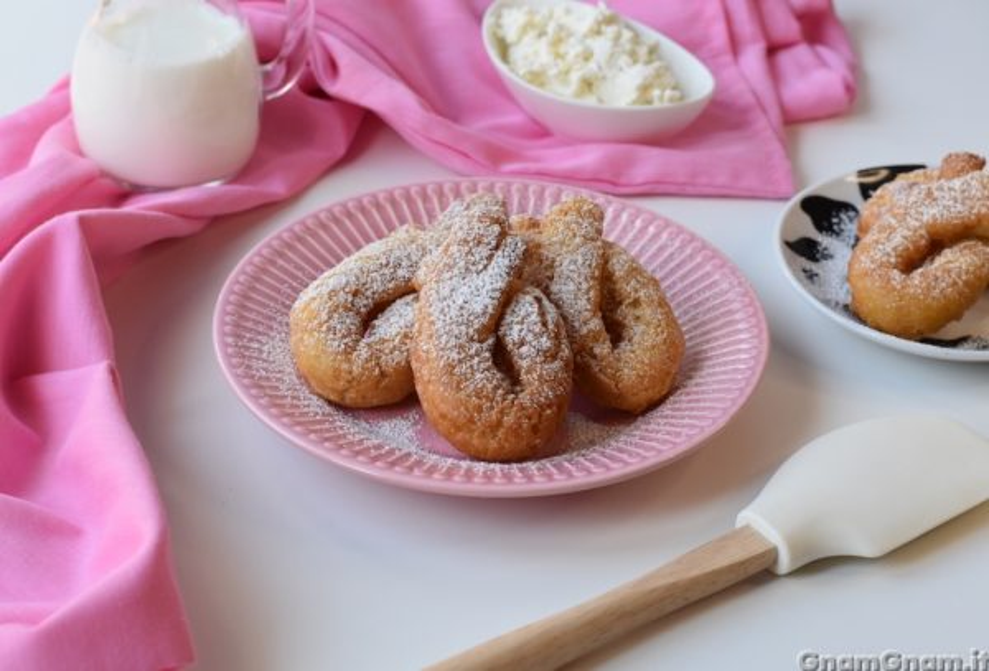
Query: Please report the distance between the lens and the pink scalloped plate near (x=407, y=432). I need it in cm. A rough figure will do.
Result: 66
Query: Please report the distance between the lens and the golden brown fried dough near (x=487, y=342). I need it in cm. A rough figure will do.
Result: 64
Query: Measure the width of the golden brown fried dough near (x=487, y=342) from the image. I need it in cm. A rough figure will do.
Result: 5
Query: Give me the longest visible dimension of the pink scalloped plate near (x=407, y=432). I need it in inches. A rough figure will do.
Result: 8
